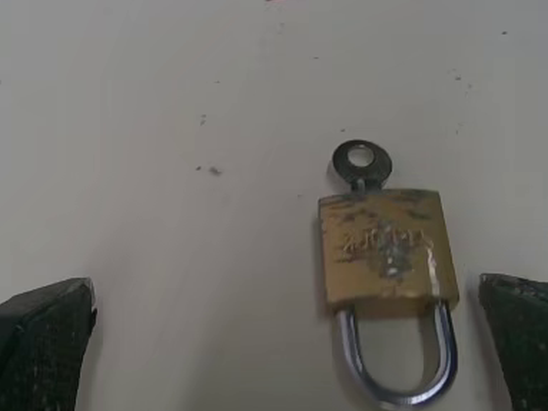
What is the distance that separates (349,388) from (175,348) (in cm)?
3.2

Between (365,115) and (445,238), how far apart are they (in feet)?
0.127

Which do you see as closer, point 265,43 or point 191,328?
point 191,328

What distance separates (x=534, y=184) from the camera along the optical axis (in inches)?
4.61

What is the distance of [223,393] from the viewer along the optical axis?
96mm

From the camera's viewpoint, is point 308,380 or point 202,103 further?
point 202,103

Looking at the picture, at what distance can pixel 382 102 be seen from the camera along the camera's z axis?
0.428 feet

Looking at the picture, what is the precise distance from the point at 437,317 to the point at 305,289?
24 mm

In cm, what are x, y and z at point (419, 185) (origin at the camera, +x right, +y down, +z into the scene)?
(3.0, -0.4, 11.8)

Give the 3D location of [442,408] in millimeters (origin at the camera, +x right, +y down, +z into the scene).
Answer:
(28, 34, 94)

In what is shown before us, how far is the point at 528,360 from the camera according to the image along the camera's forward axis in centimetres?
8.5

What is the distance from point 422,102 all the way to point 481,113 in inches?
0.50

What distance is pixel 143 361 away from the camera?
10.0 centimetres

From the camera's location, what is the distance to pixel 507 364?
0.305 ft

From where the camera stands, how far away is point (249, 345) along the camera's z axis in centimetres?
10.1

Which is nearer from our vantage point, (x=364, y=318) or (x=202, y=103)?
(x=364, y=318)

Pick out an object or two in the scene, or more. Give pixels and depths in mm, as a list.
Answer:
- key [356,161]: 121 mm
- brass padlock [384,252]: 101 mm

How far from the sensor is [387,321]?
10.3cm
